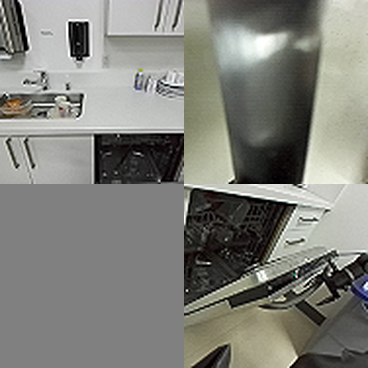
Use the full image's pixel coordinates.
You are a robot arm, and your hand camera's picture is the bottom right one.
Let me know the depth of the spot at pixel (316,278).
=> About 26.6 inches.
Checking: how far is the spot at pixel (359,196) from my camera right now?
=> About 49.1 inches.
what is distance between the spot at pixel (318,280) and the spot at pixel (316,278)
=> About 1.4 inches.
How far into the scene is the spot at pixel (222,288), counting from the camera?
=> About 22.1 inches.
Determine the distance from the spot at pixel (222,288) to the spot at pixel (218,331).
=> About 26.3 inches.
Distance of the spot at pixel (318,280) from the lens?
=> About 27.8 inches.
